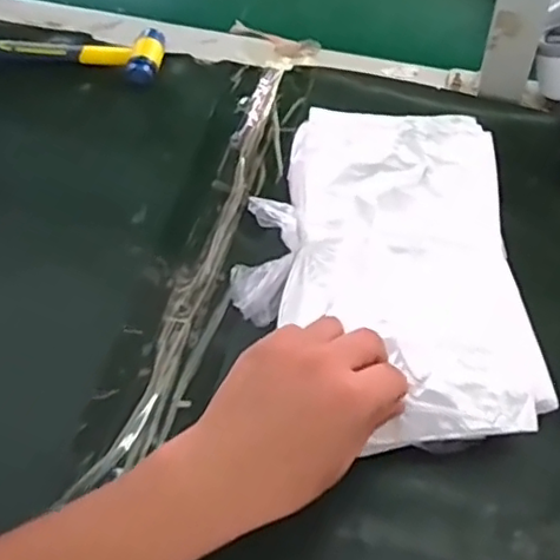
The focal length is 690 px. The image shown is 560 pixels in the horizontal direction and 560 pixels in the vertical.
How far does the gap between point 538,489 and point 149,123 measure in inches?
16.48

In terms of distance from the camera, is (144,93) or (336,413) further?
(144,93)

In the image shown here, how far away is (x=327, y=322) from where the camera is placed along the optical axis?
0.41 m

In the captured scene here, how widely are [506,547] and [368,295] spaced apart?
0.561ft

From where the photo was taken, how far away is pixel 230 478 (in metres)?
0.35

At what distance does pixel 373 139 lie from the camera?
1.617 feet

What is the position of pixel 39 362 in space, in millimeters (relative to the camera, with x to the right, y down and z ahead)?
(-203, 66, 658)

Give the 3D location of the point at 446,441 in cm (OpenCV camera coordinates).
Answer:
(10.3, 9.6, 42.5)

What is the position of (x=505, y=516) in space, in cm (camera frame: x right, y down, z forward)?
(14.0, 14.4, 43.1)

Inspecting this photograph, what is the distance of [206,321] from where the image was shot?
509mm

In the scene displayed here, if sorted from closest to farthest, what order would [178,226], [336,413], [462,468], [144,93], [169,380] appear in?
[336,413] → [462,468] → [169,380] → [178,226] → [144,93]

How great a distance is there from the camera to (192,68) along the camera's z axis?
0.63 metres

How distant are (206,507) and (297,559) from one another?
0.402ft

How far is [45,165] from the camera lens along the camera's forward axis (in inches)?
24.97

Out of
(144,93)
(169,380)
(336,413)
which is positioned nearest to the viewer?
(336,413)

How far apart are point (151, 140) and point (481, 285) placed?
1.001 feet

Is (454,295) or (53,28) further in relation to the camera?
(53,28)

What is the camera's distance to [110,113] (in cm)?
62.4

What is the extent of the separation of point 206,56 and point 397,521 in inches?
16.93

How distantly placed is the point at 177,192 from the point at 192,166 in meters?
0.03

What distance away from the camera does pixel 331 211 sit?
476mm

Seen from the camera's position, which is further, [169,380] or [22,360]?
[22,360]

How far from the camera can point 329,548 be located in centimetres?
44.5
